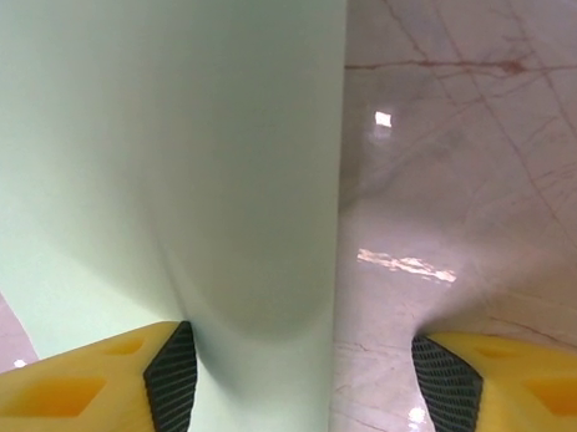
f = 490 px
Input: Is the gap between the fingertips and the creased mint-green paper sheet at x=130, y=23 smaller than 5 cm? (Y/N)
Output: N.
